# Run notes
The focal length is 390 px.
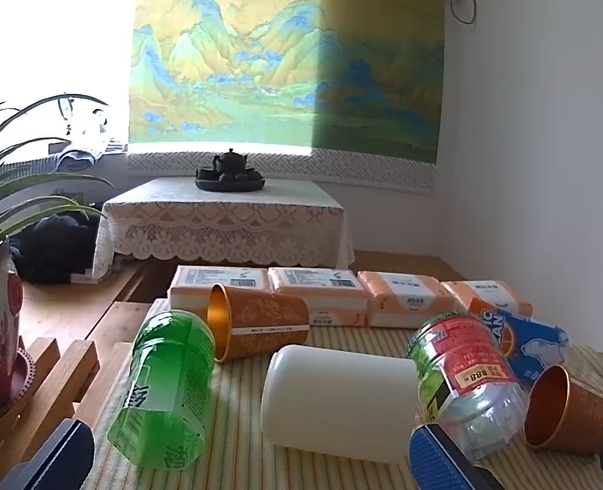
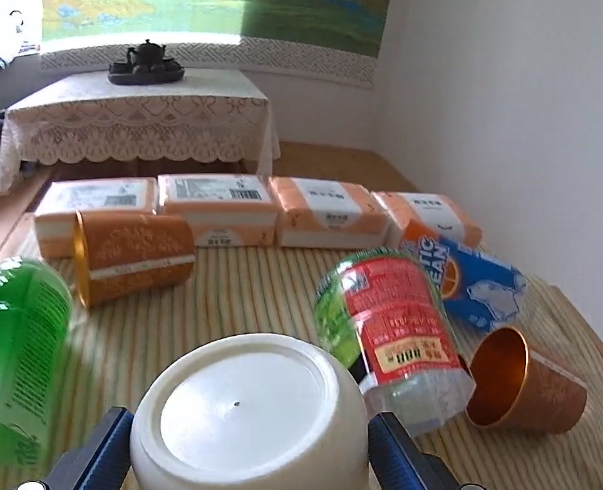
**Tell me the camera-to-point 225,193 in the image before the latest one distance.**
4.1 ft

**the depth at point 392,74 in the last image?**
5.6 ft

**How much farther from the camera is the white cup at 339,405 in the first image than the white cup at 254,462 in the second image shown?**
0.5 ft

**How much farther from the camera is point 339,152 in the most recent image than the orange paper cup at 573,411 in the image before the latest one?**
5.1 ft

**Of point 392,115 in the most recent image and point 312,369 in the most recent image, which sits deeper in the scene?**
Point 392,115 in the most recent image

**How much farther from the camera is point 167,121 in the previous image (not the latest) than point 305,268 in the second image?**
4.2 ft

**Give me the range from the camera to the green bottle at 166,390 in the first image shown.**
0.7 ft

